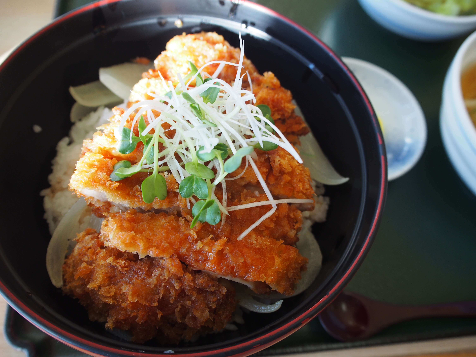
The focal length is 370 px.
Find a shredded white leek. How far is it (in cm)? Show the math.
Pixel: (212, 130)
Edge pixels: (150, 93), (312, 200)
Size in the image = √((312 - 150)² + (200 - 93)²) = 194 px
Physical size ≈ 7.7 cm
Distance from the camera = focal length × physical size / size in the image = 370 × 7.7 / 194 = 14.7 cm
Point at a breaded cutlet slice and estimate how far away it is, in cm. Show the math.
Pixel: (130, 188)
Edge pixels: (73, 174), (311, 180)
Size in the image = √((311 - 73)² + (180 - 174)²) = 238 px
Physical size ≈ 9.5 cm
Distance from the camera = focal length × physical size / size in the image = 370 × 9.5 / 238 = 14.8 cm
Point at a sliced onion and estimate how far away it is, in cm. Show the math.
Pixel: (66, 240)
Edge pixels: (50, 279), (85, 201)
Size in the image = √((85 - 50)² + (279 - 201)²) = 85 px
Physical size ≈ 3.9 cm
Distance from the camera = focal length × physical size / size in the image = 370 × 3.9 / 85 = 17.0 cm
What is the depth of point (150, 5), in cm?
18.6
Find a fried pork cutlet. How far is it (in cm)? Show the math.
Pixel: (244, 189)
Edge pixels: (113, 109), (303, 269)
Size in the image = √((303 - 113)² + (269 - 109)²) = 248 px
Physical size ≈ 9.9 cm
Distance from the camera = focal length × physical size / size in the image = 370 × 9.9 / 248 = 14.8 cm
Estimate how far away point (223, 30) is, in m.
0.193
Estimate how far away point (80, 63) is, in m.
0.189
